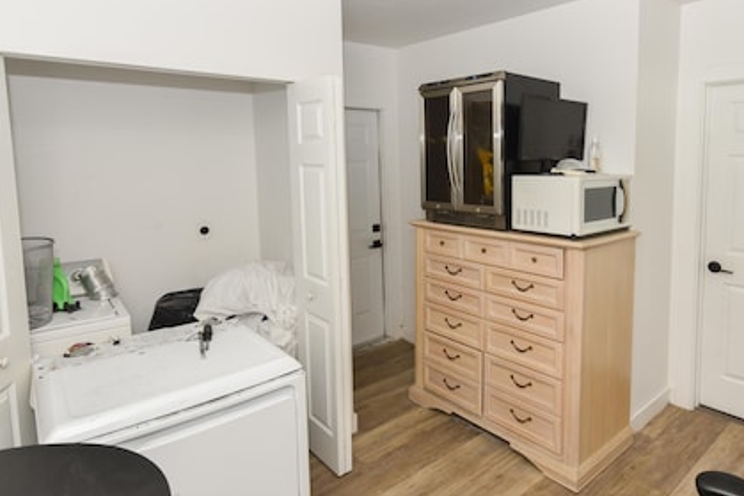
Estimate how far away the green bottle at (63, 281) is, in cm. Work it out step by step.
Edge pixels: (58, 259), (58, 310)
Real size ≈ 25.2 cm
Size in pixels = 310 − 259 = 51 px
Focal length ≈ 560 px
Distance = focal length × real size ÷ size in pixels = 560 × 25.2 ÷ 51 = 276.7 cm
